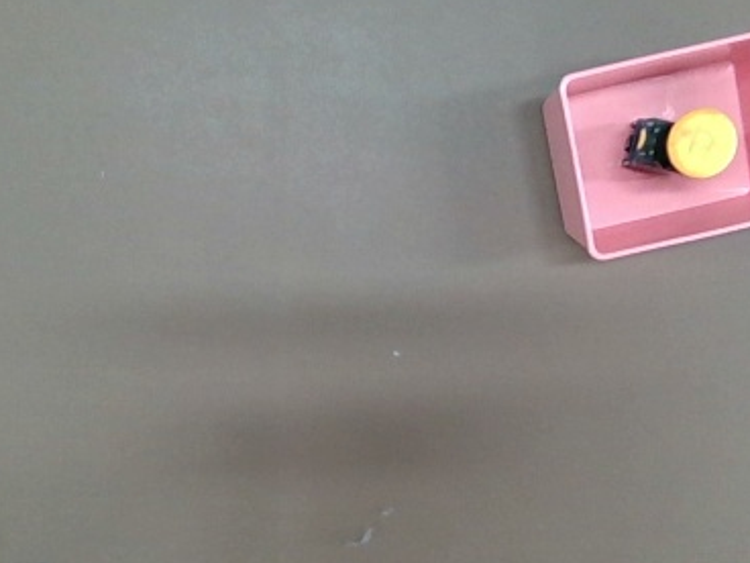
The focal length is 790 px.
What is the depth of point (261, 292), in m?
0.533
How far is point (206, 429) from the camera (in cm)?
54.7
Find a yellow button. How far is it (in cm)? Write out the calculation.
Location: (700, 139)
Opposite edges: (667, 143), (736, 143)
Span in pixels = 736 - 667 = 69 px
Real span: about 4.0 cm
Depth = focal length * real span / span in pixels = 790 * 4.0 / 69 = 45.8 cm
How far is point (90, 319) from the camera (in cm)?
53.4
